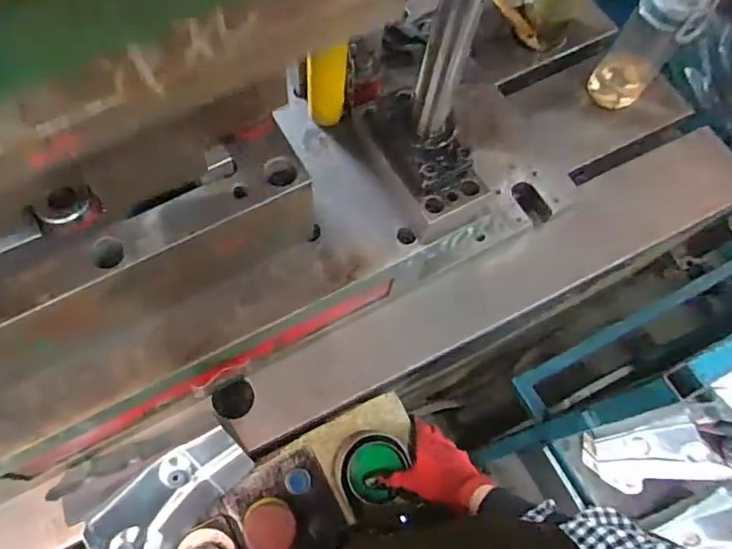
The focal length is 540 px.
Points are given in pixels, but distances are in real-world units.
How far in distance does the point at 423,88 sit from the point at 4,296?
1.242 ft

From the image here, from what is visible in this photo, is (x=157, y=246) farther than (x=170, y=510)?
No

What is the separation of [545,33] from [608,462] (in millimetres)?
718

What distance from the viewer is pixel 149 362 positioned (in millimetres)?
483

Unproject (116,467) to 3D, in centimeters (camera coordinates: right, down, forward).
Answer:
(-27.1, 20.9, 54.8)

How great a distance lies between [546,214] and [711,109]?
132.6cm

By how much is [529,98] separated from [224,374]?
54.0 cm

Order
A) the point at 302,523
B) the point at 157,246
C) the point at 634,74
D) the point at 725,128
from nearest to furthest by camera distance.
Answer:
the point at 157,246 → the point at 302,523 → the point at 634,74 → the point at 725,128

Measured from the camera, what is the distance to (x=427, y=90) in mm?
472

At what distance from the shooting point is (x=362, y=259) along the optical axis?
1.808ft

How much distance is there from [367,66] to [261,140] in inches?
6.62

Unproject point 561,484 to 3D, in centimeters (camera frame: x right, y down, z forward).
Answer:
(35.8, 39.4, 103.7)

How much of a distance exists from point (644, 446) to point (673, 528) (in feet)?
0.490

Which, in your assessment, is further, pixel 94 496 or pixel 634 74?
pixel 634 74

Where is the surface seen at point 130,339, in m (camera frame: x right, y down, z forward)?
(-0.215, 0.059, 0.469)

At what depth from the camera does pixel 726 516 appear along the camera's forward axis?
0.957 meters

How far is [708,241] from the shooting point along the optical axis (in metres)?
0.878

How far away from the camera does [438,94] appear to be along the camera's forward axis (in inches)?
18.78

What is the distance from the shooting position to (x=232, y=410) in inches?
25.13

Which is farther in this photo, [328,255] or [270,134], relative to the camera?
[328,255]

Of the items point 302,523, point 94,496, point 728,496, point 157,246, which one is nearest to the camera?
point 157,246

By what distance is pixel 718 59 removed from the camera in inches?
64.84

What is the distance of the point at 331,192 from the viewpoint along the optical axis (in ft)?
1.925
